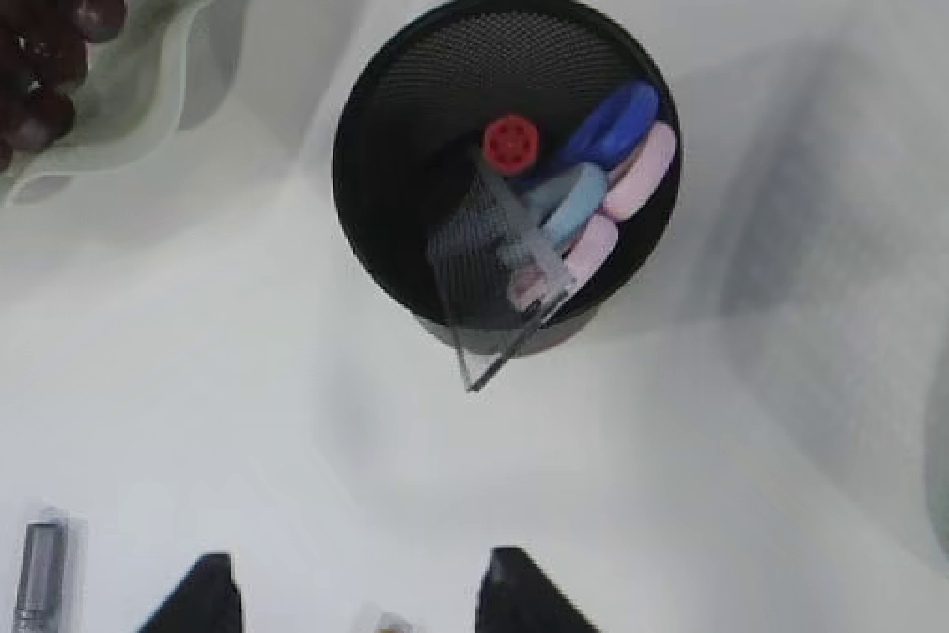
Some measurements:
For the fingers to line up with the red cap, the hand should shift 0.036 m right.
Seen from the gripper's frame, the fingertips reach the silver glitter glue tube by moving 0.109 m left, 0.132 m down and 0.174 m forward.
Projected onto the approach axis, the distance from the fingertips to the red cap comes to 0.101 m.
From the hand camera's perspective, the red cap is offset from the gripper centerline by 0.039 m up.
